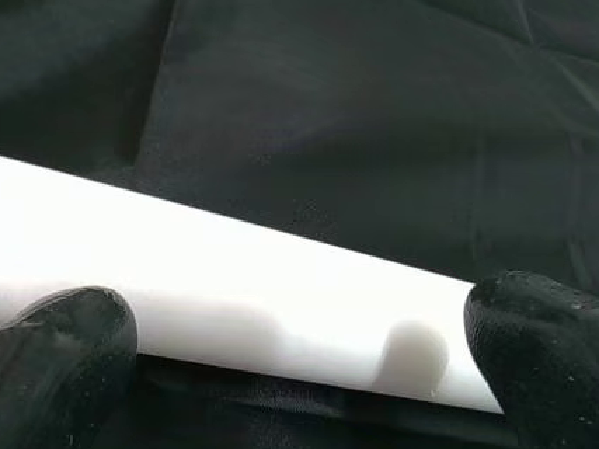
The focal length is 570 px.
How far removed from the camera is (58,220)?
106 mm

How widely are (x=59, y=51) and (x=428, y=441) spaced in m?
0.159

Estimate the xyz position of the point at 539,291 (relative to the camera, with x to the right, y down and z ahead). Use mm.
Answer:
(36, 10, 88)

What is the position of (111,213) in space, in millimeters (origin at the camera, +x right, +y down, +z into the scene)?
(-38, -2, 112)

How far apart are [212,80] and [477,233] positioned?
0.347 ft

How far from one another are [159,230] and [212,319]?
2.1 centimetres

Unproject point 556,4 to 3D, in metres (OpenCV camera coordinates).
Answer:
(0.169, -0.145, 0.400)

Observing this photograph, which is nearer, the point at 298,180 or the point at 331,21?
the point at 298,180

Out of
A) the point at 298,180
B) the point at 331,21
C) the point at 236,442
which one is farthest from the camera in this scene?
the point at 331,21

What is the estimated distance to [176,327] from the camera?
0.114m

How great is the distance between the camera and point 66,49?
17.9 centimetres

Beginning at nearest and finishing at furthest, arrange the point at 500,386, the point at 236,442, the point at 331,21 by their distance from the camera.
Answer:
the point at 500,386
the point at 236,442
the point at 331,21

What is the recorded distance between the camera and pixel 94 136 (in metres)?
0.162

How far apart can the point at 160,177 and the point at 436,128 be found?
0.382 feet

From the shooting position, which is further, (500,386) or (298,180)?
(298,180)

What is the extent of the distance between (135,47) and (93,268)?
0.111 metres

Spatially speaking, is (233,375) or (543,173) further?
(543,173)

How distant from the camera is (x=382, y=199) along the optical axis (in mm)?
194

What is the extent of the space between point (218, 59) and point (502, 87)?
146mm

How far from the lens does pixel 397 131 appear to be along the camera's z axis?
0.219 metres

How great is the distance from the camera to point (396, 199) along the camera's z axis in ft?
0.645

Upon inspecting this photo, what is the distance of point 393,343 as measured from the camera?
12.4 cm

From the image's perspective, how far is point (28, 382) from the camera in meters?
0.063
